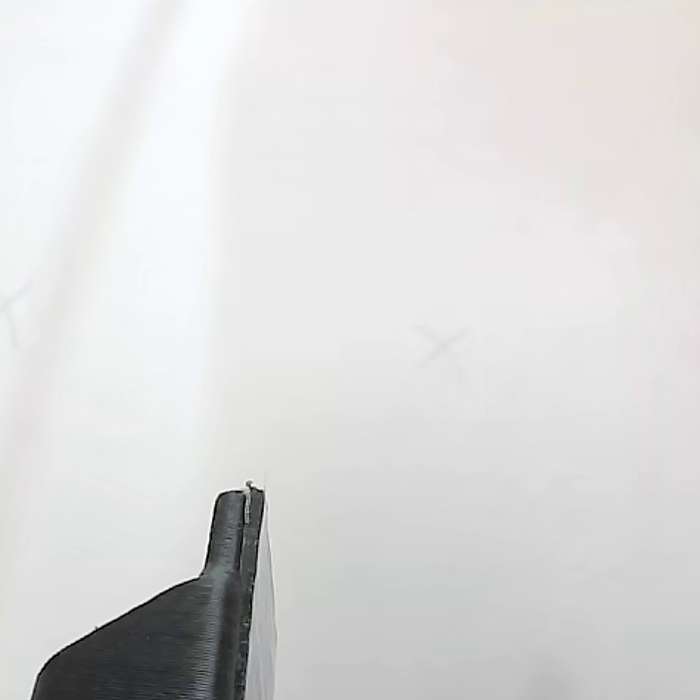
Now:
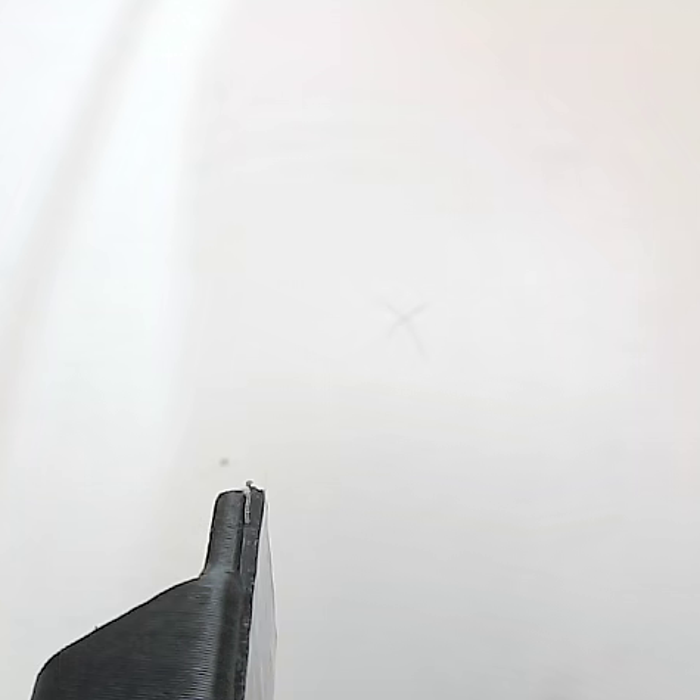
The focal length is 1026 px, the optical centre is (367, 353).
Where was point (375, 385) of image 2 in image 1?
[414, 411]
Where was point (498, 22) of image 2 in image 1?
[548, 20]
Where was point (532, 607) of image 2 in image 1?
[568, 644]
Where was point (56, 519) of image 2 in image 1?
[83, 545]
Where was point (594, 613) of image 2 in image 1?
[629, 651]
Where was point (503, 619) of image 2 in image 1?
[538, 656]
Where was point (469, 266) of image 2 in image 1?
[514, 285]
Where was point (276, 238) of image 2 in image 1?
[314, 250]
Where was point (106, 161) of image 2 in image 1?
[135, 162]
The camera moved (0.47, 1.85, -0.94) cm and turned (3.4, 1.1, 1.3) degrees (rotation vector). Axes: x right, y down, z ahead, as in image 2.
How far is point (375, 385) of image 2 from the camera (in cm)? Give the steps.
Same point in image 1: (414, 411)
Lens distortion: small
With the camera's turn undone = (414, 411) rotated by (-3.4, -1.1, -1.3) degrees = (396, 471)
Parallax in y = 471 - 385 = 86 px
Pixels from centre = 471 - 353 = 118 px
Depth = (focal length * move down - pixels from centre * move ahead) / parallax = (1026 * 1.85 - 118 * (-0.94)) / 86 = (1898.1 - (-110.92)) / 86 = 2009.02 / 86 = 23.4 cm
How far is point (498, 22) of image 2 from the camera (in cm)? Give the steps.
Same point in image 1: (548, 20)
Lens distortion: too large to triangulate
Depth by eye ~ 27.6 cm
